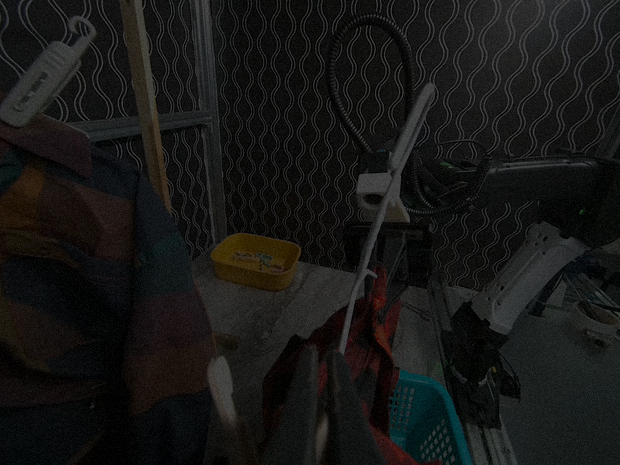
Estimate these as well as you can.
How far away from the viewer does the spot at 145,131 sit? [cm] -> 39.9
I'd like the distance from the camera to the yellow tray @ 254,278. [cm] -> 72.7
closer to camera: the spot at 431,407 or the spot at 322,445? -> spot at 322,445
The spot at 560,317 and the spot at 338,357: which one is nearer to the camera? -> spot at 338,357
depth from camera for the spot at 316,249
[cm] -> 89.3
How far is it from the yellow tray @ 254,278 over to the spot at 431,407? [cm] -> 48.6
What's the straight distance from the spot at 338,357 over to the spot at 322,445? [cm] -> 2.5
